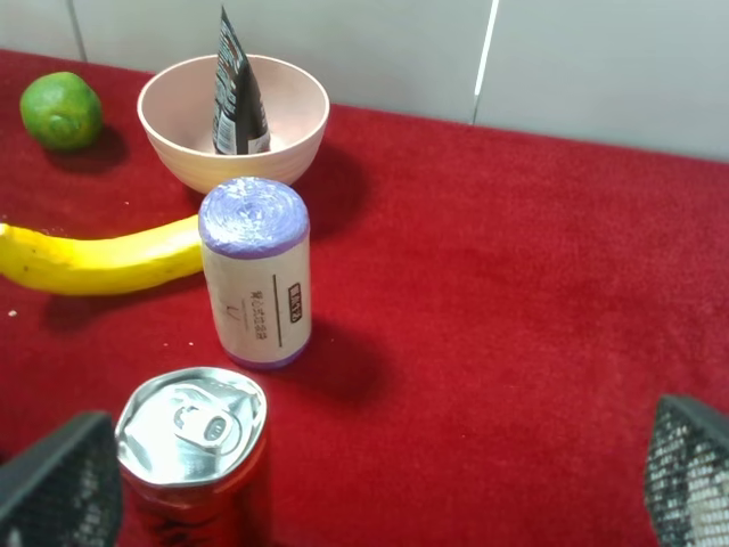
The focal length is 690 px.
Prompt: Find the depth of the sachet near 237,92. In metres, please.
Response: 0.528 m

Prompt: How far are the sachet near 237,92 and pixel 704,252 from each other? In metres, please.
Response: 0.397 m

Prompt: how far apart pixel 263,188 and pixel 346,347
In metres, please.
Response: 0.131 m

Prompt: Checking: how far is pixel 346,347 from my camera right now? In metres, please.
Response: 0.485 m

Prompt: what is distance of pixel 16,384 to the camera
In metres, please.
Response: 0.447 m

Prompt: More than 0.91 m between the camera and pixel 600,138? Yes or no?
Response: no

